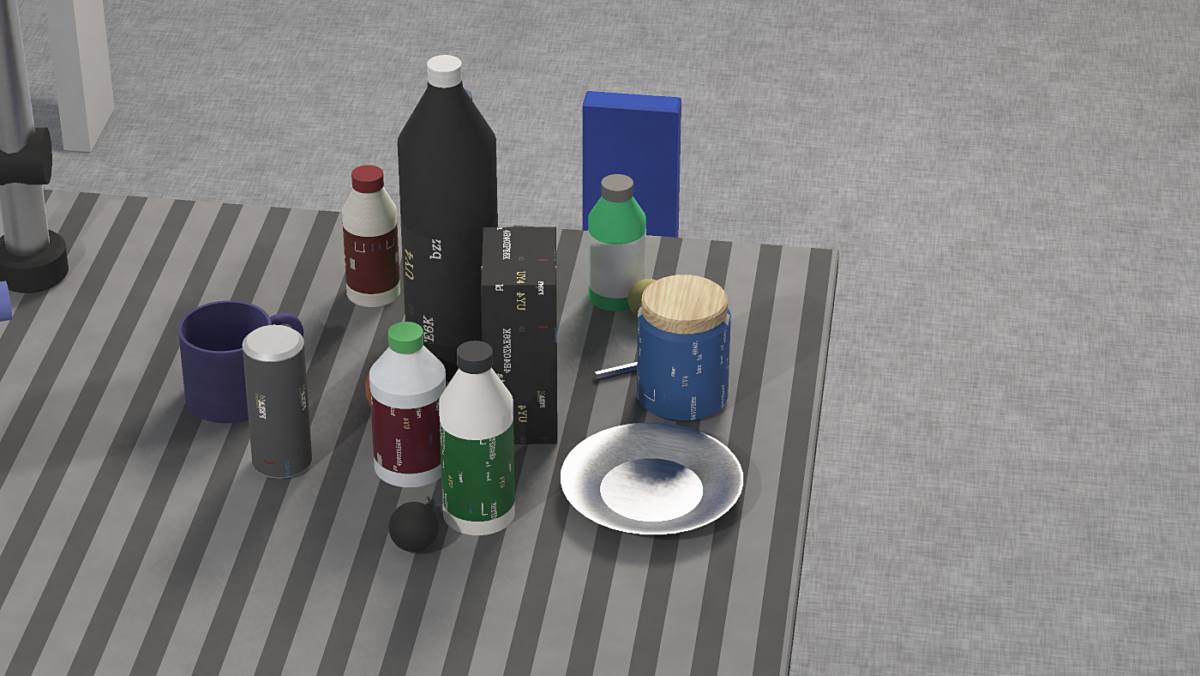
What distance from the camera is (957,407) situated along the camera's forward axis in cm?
375.8

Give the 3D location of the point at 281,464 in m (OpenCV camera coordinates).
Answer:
(-0.279, 0.111, 2.471)

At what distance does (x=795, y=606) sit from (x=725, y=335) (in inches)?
11.38

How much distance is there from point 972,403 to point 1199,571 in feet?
1.399

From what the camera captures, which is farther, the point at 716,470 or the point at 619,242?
the point at 619,242

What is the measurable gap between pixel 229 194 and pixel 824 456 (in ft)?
3.477

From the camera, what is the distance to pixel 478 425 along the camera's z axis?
2.354 m

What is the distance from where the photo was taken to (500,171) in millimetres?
4250

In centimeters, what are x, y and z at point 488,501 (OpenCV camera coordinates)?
(-9.5, 13.9, 240.1)

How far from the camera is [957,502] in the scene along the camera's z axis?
11.781 feet

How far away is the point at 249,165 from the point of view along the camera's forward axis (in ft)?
13.983

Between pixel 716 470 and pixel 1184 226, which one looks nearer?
pixel 716 470

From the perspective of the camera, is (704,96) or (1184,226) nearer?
(1184,226)

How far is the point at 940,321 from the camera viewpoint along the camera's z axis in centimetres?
392.5

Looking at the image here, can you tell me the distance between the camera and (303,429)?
246.5cm

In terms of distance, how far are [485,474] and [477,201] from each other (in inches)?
10.50

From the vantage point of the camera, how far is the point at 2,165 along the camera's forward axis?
2.649 meters
